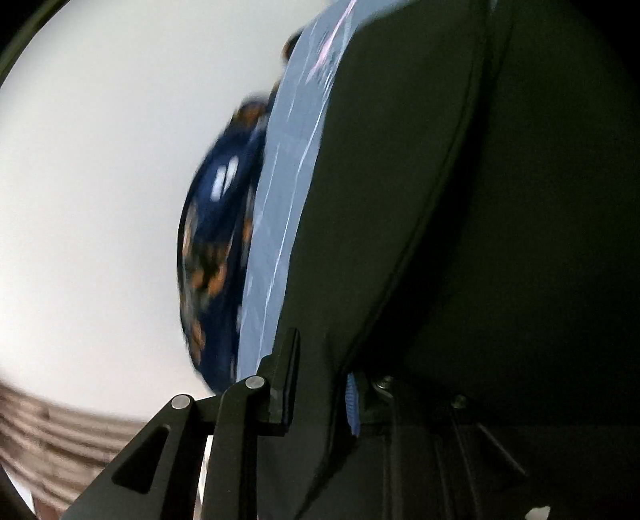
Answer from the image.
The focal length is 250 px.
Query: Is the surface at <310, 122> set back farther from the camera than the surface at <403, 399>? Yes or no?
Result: Yes
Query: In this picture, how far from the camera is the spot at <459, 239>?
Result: 2.8 inches
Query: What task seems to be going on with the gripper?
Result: Handling dark fabric
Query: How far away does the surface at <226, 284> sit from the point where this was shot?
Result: 17.5 inches
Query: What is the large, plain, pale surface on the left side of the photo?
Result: A white wall
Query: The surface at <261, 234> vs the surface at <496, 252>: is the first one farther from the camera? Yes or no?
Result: Yes
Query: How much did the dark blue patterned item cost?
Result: Can't tell from the photo
